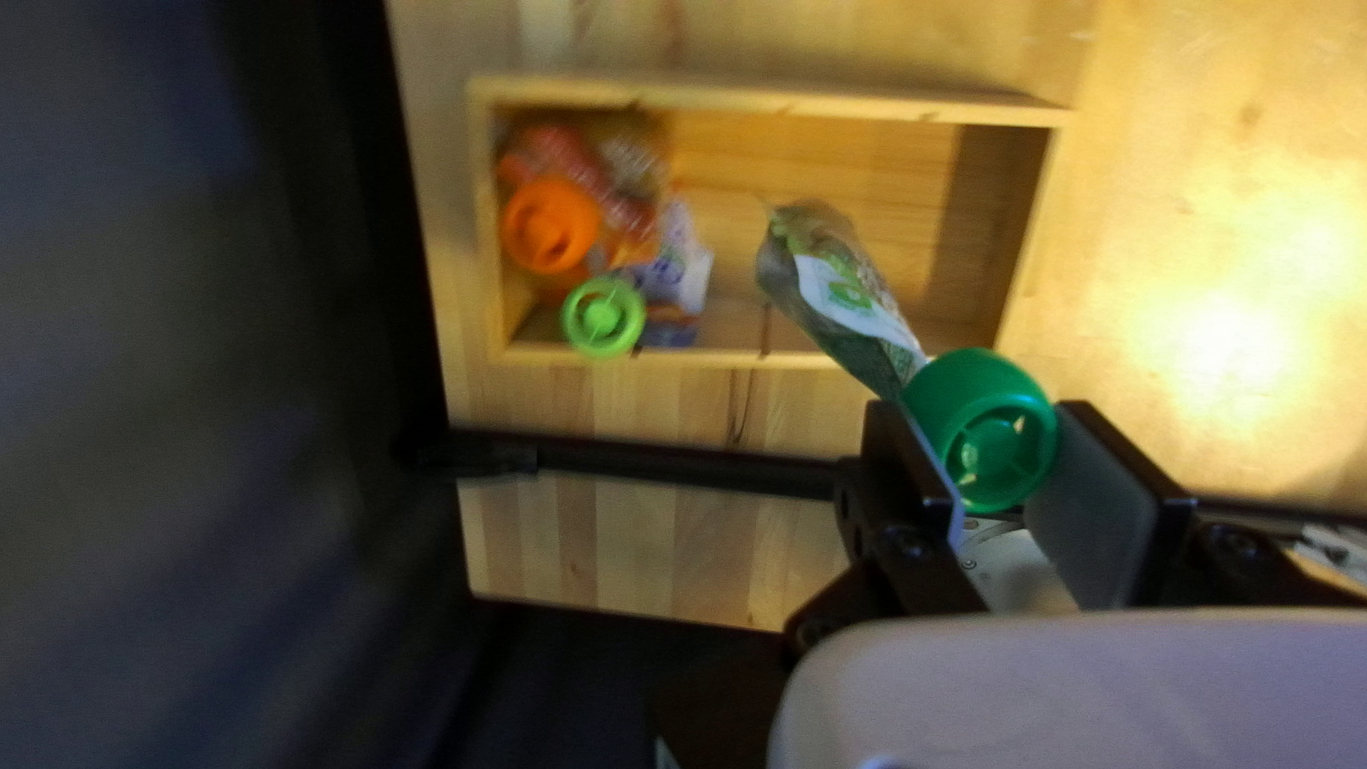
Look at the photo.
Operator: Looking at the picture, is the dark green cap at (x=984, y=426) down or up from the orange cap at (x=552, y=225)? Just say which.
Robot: down
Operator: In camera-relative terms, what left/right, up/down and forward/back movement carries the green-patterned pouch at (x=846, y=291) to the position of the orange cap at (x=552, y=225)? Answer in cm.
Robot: left 9, then up 3, then forward 7
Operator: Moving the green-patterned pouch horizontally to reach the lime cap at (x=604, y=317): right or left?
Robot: left
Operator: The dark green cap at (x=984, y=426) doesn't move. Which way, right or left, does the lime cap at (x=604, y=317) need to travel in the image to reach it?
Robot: right
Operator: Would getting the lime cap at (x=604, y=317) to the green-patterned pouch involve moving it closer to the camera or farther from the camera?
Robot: closer
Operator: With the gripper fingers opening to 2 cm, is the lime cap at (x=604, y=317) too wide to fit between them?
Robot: yes
